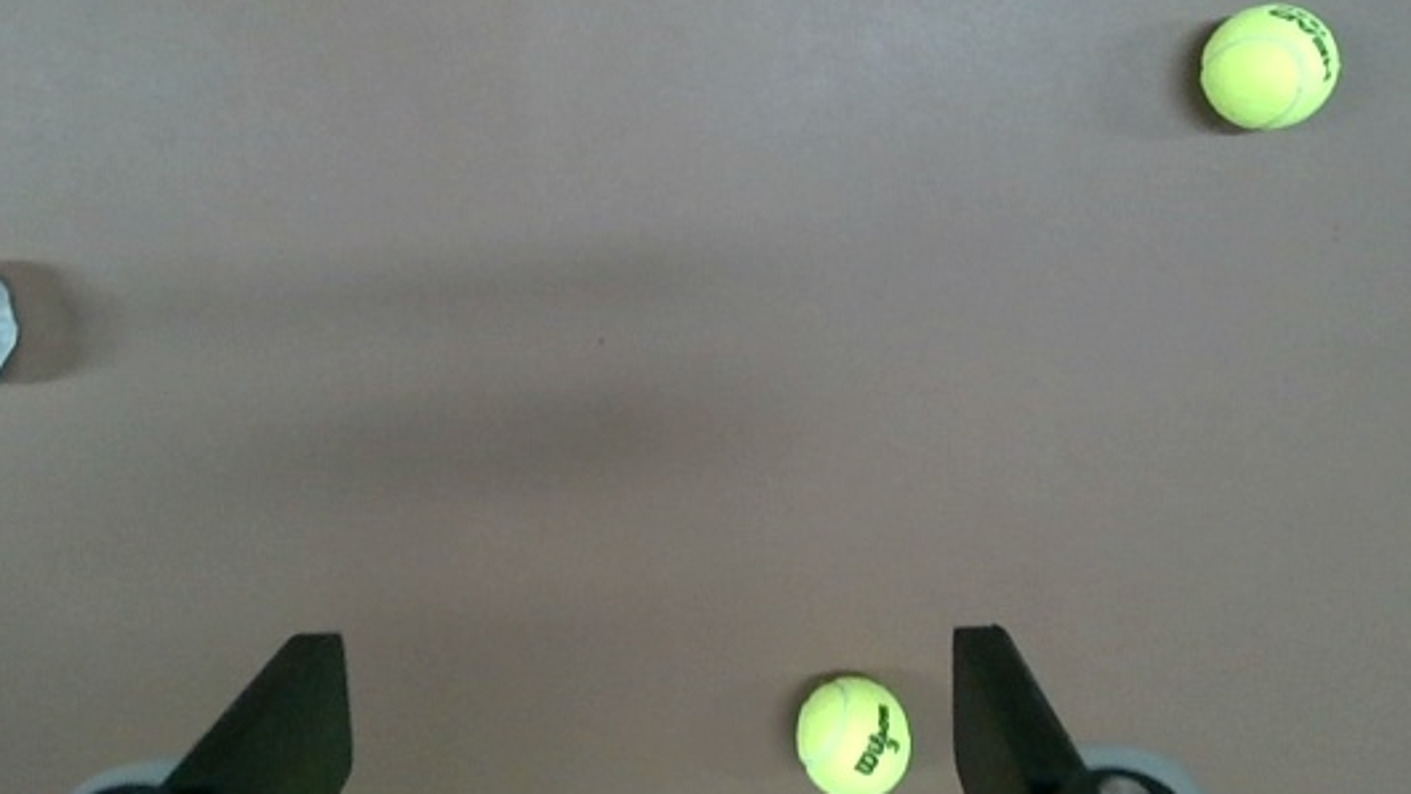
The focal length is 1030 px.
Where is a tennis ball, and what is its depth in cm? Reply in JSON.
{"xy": [1273, 57], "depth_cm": 52.8}
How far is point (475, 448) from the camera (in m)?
0.631
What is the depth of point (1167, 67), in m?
0.587
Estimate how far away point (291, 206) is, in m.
0.612
